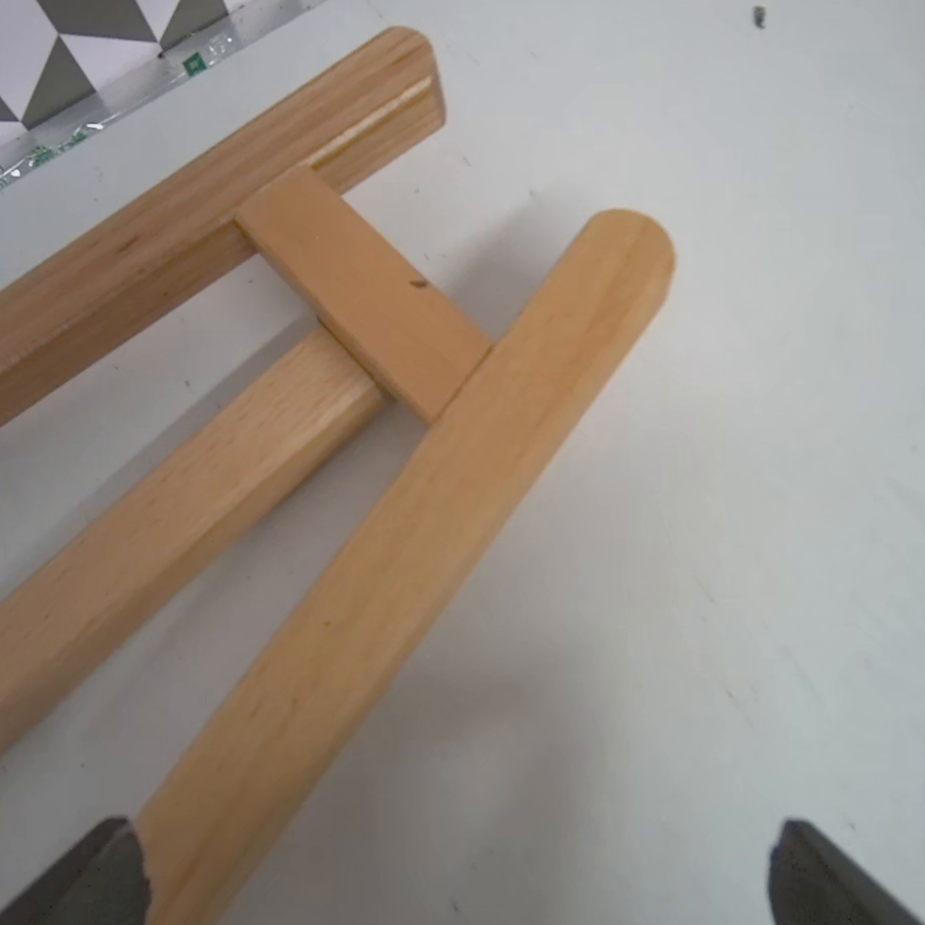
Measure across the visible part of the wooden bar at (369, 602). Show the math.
True size ≈ 2.0 cm
Opposite edges: (326, 571), (419, 639)
Apparent size = √((419 − 326)² + (639 − 571)²) = 115 px
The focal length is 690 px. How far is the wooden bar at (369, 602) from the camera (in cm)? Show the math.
Depth = focal length × true size ÷ apparent size = 690 × 2.0 ÷ 115 = 12.0 cm
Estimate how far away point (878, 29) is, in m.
0.19
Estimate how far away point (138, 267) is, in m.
0.17
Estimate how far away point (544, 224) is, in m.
0.18
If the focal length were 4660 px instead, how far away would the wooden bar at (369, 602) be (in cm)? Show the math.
Depth = focal length × true size ÷ apparent size = 4660 × 2.0 ÷ 115 = 81.0 cm
